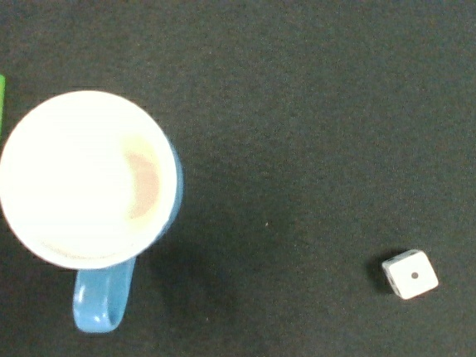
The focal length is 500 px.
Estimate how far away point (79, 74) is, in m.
0.232
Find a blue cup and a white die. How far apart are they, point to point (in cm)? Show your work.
Blue cup: pixel (84, 183), depth ≈ 21.4 cm
White die: pixel (410, 274), depth ≈ 21.2 cm
Gap across the image ≈ 14.3 cm
Depth gap = 21.4 - 21.2 = 0.2 cm
Distance = √(gap across the image² + depth gap²) = √(14.3² + 0.2²) = 14.3 cm
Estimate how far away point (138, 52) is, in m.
0.232
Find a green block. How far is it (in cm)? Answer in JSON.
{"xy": [2, 108], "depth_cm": 23.2}
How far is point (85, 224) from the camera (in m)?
0.201
